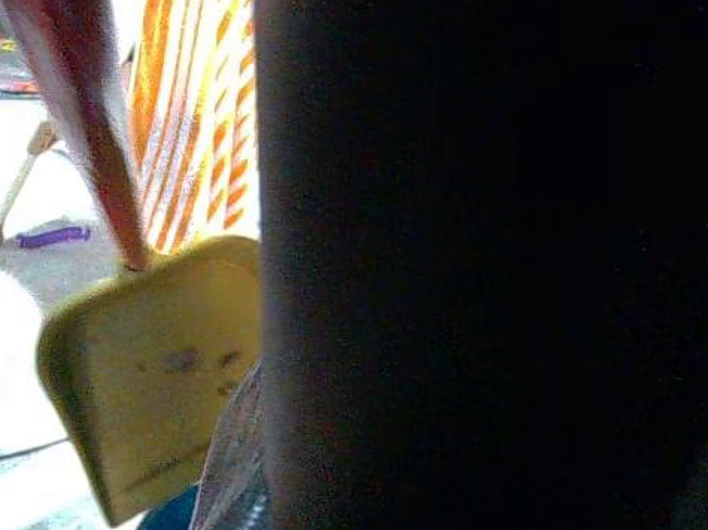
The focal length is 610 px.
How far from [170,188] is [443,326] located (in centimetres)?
99.5

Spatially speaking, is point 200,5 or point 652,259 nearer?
point 652,259

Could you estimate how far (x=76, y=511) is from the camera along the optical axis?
88.0 centimetres

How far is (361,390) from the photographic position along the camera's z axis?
0.215 ft

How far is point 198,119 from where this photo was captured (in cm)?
95.2

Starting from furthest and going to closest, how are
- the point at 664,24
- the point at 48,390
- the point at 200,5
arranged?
1. the point at 200,5
2. the point at 48,390
3. the point at 664,24

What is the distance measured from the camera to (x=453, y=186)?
0.055m

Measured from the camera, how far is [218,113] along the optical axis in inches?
38.58

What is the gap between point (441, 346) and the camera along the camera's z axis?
62 millimetres

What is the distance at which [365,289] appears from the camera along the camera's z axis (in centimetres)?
6.0

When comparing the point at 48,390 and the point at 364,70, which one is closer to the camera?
the point at 364,70

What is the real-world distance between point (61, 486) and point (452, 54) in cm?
102.9

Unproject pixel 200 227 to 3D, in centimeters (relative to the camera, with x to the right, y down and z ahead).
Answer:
(-26.6, -6.7, 104.5)

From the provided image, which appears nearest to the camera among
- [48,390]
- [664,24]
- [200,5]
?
[664,24]

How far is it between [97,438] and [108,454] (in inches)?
1.05

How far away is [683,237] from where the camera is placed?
0.058m

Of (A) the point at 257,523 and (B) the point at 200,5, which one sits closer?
(A) the point at 257,523

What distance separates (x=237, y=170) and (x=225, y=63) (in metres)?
0.206

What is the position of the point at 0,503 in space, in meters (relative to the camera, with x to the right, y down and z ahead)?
(-0.509, 0.345, 0.862)

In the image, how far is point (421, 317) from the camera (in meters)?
0.061

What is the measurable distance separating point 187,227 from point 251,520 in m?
0.991

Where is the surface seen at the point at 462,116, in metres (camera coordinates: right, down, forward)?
(0.009, -0.013, 0.053)
